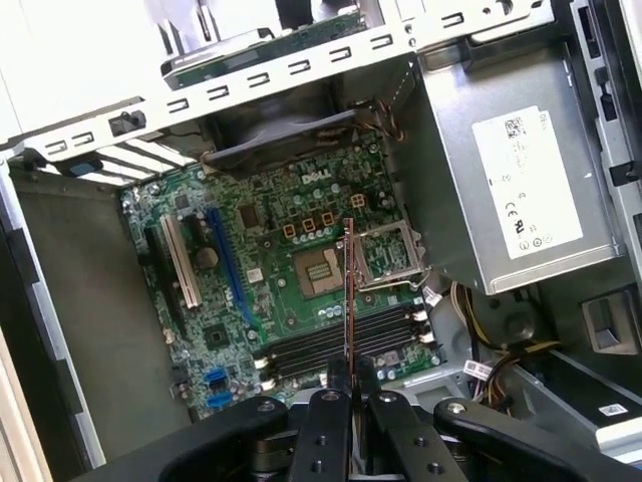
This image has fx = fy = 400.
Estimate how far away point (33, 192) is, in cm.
26.4
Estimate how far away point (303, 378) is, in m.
0.37
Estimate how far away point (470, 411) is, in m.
0.10
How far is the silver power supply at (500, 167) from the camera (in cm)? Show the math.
Actual span: about 12.1 cm
Edge pixels: (474, 71), (531, 281)
Apparent span = sqrt((531 - 474)^2 + (281 - 71)^2) = 218 px
Depth = focal length * actual span / apparent span = 400 * 12.1 / 218 = 22.2 cm
